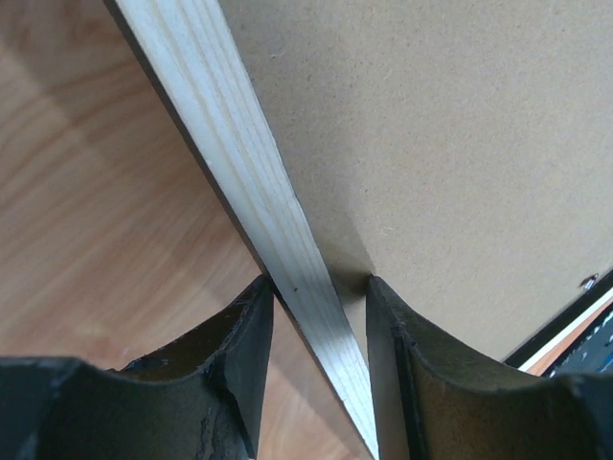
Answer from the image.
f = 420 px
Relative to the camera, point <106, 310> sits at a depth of 147 mm.
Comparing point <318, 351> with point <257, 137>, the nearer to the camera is point <257, 137>.
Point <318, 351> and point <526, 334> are 190 mm apart.
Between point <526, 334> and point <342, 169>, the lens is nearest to point <342, 169>.
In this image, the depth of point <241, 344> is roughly 89 mm.
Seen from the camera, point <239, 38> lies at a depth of 95 mm.
